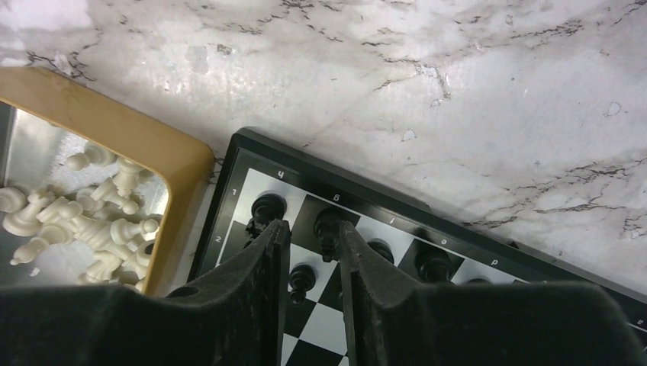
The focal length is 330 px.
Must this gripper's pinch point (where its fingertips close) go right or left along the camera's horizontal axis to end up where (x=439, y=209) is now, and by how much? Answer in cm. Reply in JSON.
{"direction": "right", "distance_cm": 7.1}

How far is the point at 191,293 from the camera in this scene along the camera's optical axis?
7.1 centimetres

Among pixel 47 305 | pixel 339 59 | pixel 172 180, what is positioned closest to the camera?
pixel 47 305

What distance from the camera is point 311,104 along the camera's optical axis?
0.176m

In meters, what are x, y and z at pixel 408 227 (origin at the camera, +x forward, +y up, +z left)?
(0.178, -0.023, -0.045)

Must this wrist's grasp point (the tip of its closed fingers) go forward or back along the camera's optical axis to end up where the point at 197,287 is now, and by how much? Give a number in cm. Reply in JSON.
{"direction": "back", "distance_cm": 7.3}

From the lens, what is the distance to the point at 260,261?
9.6 cm

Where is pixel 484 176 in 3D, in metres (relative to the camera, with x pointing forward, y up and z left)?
(0.183, 0.005, -0.088)

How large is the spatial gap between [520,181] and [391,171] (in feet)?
0.236

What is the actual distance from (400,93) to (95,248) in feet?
0.646

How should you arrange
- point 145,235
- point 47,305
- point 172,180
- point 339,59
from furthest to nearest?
point 145,235, point 339,59, point 172,180, point 47,305

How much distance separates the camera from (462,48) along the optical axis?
0.531 ft

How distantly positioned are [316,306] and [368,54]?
0.478 ft

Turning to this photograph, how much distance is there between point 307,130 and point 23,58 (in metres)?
0.159

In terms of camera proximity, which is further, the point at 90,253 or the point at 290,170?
the point at 90,253

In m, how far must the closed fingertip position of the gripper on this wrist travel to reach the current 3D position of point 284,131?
0.060

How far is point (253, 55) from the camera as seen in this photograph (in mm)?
169

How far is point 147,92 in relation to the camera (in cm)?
17.9

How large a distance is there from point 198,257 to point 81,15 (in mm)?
142

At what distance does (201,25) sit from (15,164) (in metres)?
0.141

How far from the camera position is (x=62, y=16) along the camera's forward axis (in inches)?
6.65

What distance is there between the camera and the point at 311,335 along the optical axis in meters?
0.209

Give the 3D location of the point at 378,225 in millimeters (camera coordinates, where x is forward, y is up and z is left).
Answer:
(179, -22, -29)

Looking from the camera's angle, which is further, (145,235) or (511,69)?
(145,235)

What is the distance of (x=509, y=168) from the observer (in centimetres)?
18.1

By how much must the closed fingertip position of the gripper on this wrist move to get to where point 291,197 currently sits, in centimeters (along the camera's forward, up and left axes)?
(2.8, 1.2, 1.3)
